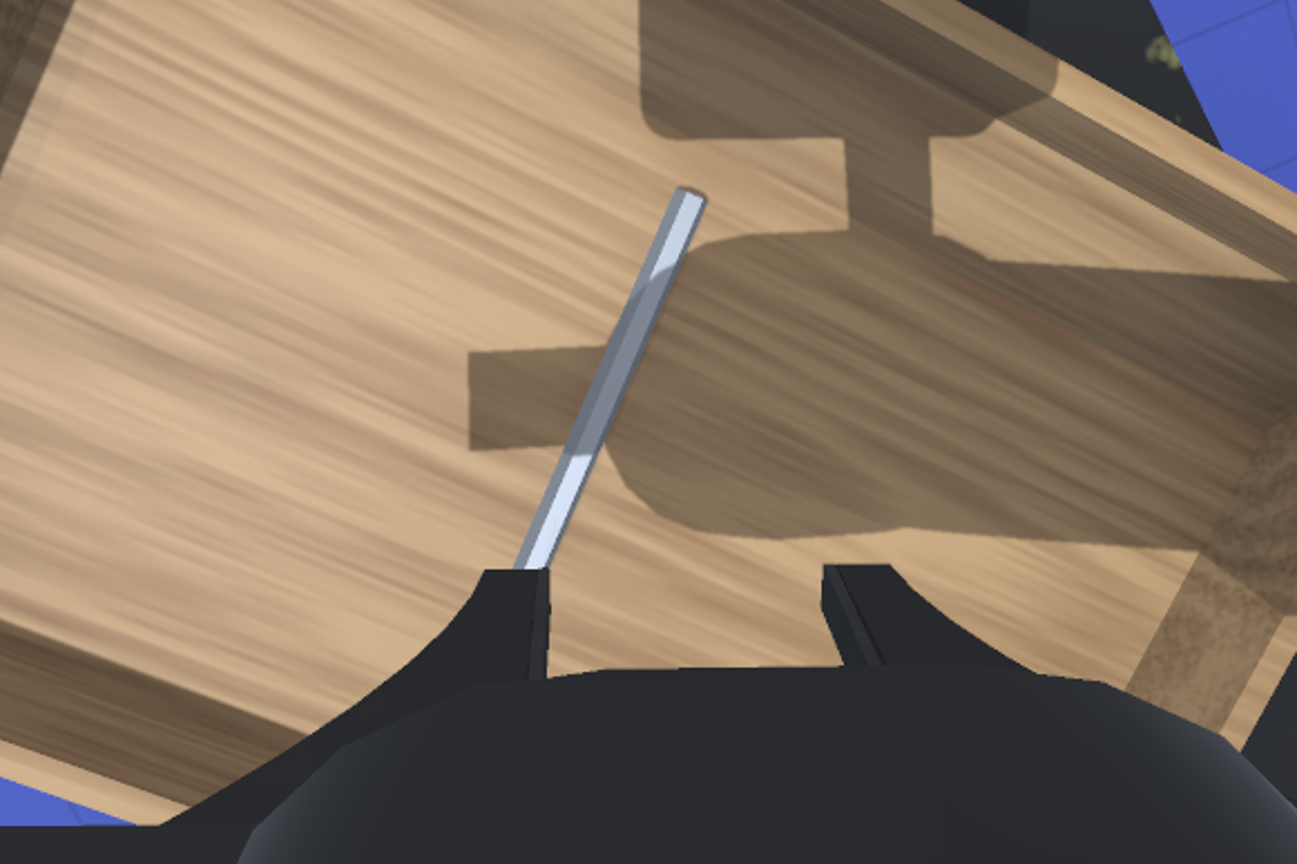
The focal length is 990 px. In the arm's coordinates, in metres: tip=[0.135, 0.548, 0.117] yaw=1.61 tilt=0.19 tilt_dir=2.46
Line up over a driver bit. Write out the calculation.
Driver bit: pixel (612, 380)
Where the gripper would land: (601, 437)
Offset right in the picture ≈ 0.002 m
Offset up in the picture ≈ 0.011 m
Picture right, in the arm's axes = (cos(yaw), sin(yaw)) = (cos(1.61), sin(1.61)) = (-0.039, 0.999)
Picture up, in the arm's axes = (-sin(yaw), cos(yaw)) = (-0.999, -0.039)
Move = offset right * picture right + offset up * picture up = 0.002 * (-0.039, 0.999) + 0.011 * (-0.999, -0.039) = (-0.011, 0.002) m
Target = tip + move = (0.135, 0.548) + (-0.011, 0.002) = (0.124, 0.550) m
Distance to move = sqrt((-0.011)^2 + 0.002^2) = 0.011 m
Lined up before the move (within 0.02 m)? 0.011 < 0.02, so yes
